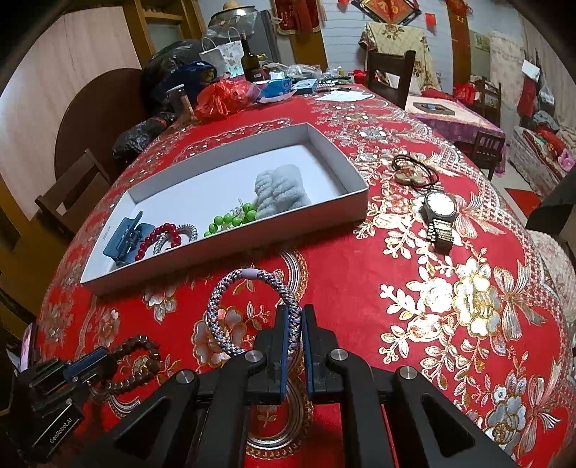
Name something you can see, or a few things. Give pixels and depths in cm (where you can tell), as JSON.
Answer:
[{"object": "white tray", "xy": [230, 248], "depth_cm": 18.5}, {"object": "black-cord pendant", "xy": [414, 171]}, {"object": "wristwatch", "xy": [439, 212], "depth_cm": 16.9}, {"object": "purple-and-white braided bracelet", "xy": [230, 288]}, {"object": "bottle", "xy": [250, 59]}]

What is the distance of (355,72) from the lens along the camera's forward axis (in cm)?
186.9

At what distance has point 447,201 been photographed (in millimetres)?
172

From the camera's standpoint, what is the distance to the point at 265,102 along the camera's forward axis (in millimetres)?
587

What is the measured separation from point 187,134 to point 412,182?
26.07 inches

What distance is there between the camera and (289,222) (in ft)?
0.575

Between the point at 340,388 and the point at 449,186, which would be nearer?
the point at 340,388

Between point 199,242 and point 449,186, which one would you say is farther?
point 449,186

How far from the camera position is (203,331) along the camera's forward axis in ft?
0.511

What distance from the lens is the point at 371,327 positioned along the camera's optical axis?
0.441ft

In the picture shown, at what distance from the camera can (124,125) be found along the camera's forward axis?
2.774 feet

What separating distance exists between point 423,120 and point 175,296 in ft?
5.908

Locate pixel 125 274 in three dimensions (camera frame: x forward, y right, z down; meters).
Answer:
(0.179, -0.165, 0.018)

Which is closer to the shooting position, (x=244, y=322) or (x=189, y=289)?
(x=244, y=322)

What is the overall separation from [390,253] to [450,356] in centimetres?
9.4

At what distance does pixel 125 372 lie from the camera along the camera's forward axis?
139 mm

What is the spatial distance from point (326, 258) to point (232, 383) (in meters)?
0.130

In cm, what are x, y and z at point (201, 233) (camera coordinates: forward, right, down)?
(22.6, -9.5, -2.4)
